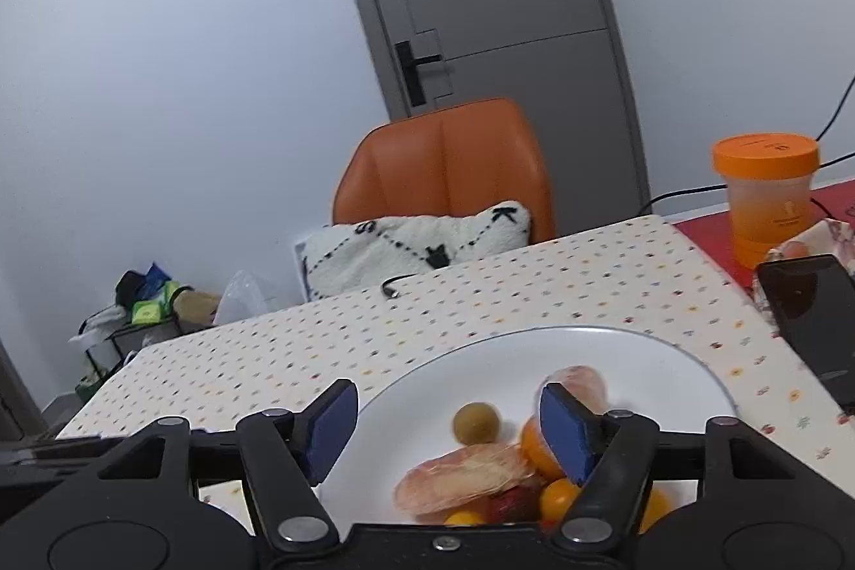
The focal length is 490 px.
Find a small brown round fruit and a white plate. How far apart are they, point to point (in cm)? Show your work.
Small brown round fruit: pixel (475, 421), depth ≈ 26.3 cm
White plate: pixel (640, 359), depth ≈ 25.9 cm
Offset in the image plane ≈ 10.1 cm
Depth offset = 26.3 - 25.9 = 0.4 cm
Straight-line distance = sqrt(offset in the image plane^2 + depth offset^2) = sqrt(10.1^2 + 0.4^2) = 10.1 cm
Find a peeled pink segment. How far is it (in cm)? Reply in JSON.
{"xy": [466, 478], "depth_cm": 21.5}
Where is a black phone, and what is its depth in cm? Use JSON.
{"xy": [832, 330], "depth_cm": 23.9}
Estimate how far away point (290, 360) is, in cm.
45.4
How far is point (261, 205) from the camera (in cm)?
177.3
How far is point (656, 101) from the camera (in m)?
1.437
